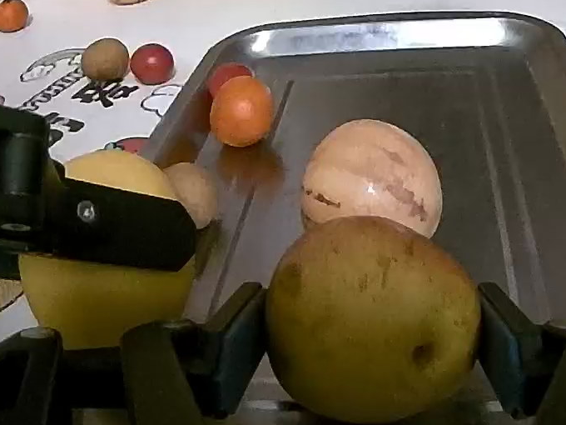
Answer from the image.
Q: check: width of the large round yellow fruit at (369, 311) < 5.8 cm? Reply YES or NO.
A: YES
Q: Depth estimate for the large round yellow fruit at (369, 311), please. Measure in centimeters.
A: Looks like 11 cm.
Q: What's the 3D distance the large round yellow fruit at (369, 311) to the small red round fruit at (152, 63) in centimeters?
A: About 26 cm apart.
